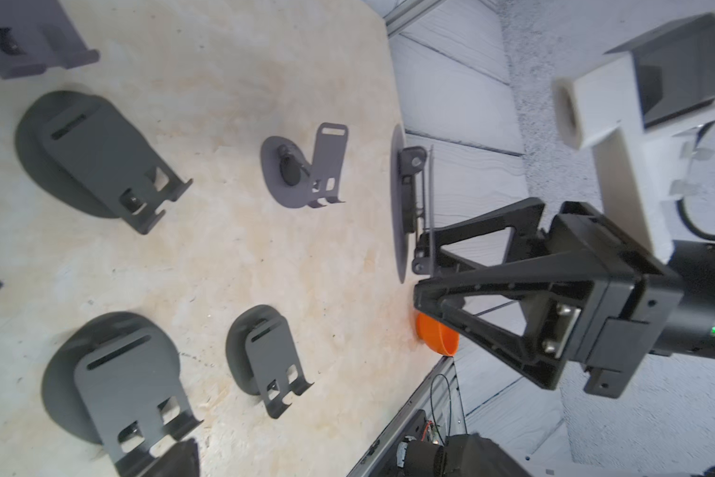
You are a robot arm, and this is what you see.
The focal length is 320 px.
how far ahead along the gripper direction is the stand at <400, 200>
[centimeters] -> 11.2 cm
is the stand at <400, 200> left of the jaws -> no
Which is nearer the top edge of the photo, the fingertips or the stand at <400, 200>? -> the stand at <400, 200>
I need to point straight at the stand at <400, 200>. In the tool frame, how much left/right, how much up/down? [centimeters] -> 4.3 cm to the right; 4.1 cm up
